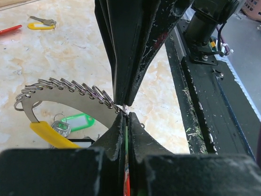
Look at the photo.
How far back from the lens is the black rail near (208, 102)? Approximately 342 mm
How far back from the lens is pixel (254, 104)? Approximately 369 mm
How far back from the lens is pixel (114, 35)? Approximately 97 mm
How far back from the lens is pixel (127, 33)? Approximately 96 mm
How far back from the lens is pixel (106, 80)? Approximately 314 mm
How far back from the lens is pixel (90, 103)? Approximately 145 mm
